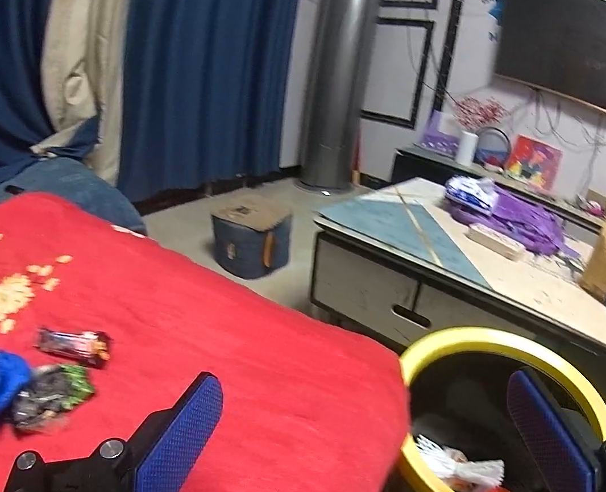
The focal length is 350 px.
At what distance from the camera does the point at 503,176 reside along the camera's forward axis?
1744 millimetres

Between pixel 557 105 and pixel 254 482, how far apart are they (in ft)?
7.35

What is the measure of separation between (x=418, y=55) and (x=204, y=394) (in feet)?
8.14

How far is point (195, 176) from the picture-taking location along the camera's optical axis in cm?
200.4

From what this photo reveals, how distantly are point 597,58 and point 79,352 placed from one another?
7.576 feet

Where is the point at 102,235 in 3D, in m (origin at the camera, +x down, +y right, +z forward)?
(-0.019, -0.252, 0.386)

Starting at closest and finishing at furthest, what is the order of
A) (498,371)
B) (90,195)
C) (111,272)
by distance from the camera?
(111,272)
(498,371)
(90,195)

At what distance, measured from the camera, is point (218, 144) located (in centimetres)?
202.8

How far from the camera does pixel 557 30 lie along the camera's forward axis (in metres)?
1.32

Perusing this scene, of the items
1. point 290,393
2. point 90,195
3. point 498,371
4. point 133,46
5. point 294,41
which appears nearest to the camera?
point 290,393

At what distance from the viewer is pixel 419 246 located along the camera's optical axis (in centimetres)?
79.5

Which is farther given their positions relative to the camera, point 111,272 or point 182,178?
point 182,178

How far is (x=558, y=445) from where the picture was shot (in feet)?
0.19

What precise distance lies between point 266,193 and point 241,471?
2.22m

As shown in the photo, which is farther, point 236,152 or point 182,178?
point 236,152

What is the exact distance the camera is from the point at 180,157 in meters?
1.88

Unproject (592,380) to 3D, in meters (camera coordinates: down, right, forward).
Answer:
(0.275, 0.601, 0.507)

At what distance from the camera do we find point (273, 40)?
1890mm

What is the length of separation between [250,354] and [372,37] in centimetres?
239.1

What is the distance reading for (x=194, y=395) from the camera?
3.62 inches

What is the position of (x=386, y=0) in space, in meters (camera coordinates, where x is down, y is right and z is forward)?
(-1.790, 0.508, 2.023)

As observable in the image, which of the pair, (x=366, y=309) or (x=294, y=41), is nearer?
(x=366, y=309)

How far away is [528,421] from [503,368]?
1.216ft
